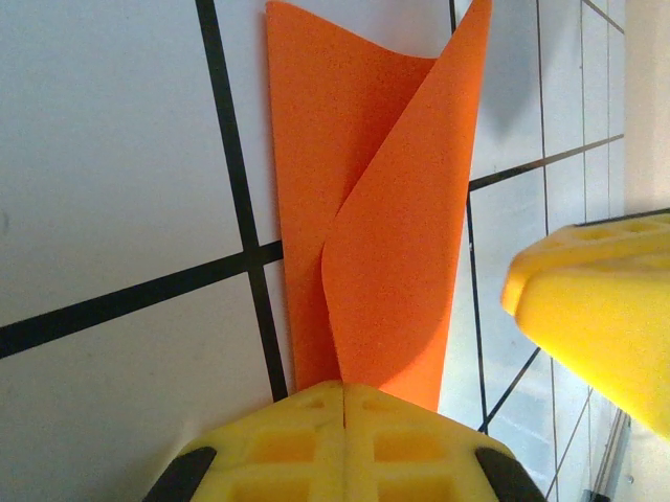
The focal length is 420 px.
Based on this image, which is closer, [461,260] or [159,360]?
[159,360]

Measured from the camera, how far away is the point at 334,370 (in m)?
0.100

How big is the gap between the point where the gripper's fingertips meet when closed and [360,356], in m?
0.014

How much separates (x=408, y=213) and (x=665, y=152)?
0.493 metres

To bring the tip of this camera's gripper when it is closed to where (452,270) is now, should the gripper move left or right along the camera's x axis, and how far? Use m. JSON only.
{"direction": "right", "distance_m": 0.038}

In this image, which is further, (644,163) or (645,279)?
(644,163)

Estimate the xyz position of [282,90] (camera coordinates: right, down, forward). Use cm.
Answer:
(-1.1, -3.4, 8.5)

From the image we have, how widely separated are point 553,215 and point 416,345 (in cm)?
16.7

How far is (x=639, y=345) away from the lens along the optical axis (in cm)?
8.0

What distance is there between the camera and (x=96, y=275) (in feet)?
0.201

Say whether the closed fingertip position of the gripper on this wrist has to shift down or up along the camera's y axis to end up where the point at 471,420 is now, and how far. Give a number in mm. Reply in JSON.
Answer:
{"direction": "down", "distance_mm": 33}

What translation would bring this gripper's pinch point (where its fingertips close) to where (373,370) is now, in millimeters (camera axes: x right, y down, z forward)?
(9, -4, 13)

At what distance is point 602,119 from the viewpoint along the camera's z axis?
0.344 meters

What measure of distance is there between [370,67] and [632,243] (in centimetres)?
8.0

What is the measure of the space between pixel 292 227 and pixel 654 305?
0.072 m

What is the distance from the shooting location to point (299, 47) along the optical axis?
8.8cm

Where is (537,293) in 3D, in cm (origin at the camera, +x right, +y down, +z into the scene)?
(4.7, 0.9, 9.4)

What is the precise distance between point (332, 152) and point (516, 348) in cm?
15.4

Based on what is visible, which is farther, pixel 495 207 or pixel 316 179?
pixel 495 207

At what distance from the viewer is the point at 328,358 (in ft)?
0.320

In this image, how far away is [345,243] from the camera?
100 mm

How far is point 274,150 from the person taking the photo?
0.280ft

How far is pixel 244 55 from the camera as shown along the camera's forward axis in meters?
0.079

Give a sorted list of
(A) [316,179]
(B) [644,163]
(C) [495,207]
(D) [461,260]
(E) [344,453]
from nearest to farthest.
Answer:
(E) [344,453]
(A) [316,179]
(D) [461,260]
(C) [495,207]
(B) [644,163]

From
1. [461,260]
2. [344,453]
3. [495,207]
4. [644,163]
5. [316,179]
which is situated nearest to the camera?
[344,453]

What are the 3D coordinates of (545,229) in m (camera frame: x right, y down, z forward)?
(0.120, -0.013, 0.231)

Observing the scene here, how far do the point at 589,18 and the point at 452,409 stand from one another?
0.995 ft
